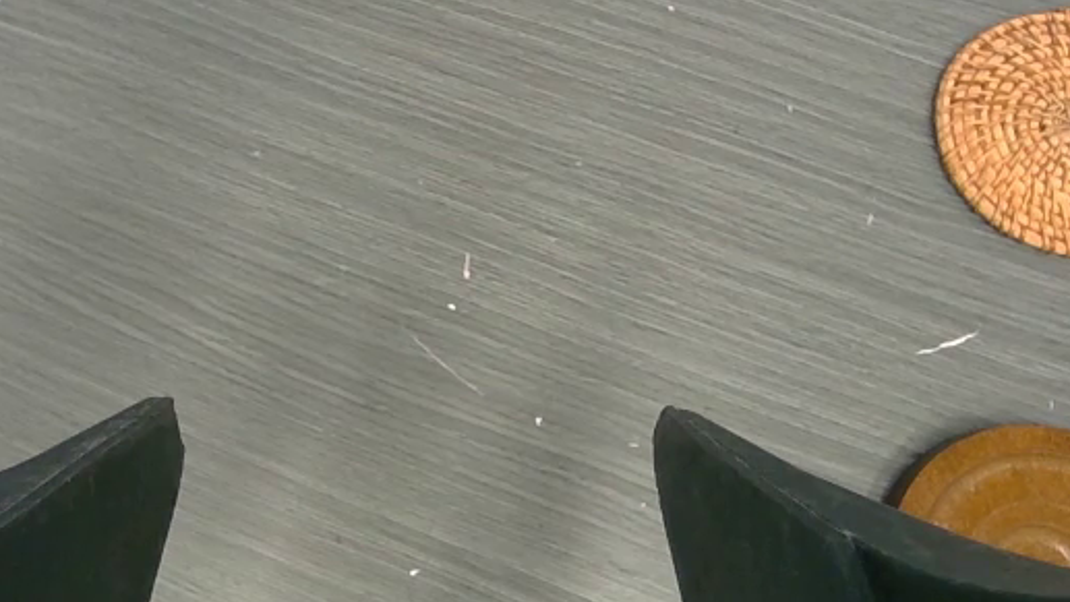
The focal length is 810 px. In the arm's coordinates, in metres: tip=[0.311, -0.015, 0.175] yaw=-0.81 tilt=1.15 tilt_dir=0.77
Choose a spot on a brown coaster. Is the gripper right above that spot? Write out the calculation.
Brown coaster: pixel (1013, 100)
Spot straight below the gripper: (425, 492)
Gap right in the picture ≈ 0.235 m
Gap up in the picture ≈ 0.156 m
Picture right, in the arm's axes = (cos(yaw), sin(yaw)) = (cos(-0.81), sin(-0.81)) = (0.689, -0.724)
Picture up, in the arm's axes = (-sin(yaw), cos(yaw)) = (0.724, 0.689)
Move = gap right * picture right + gap up * picture up = 0.235 * (0.689, -0.724) + 0.156 * (0.724, 0.689) = (0.275, -0.063) m
New position = tip + move = (0.311, -0.015) + (0.275, -0.063) = (0.586, -0.078) m
Distance to move = sqrt(0.275^2 + (-0.063)^2) = 0.282 m
Lined up (within 0.02 m)? 0.282 >= 0.02, so no
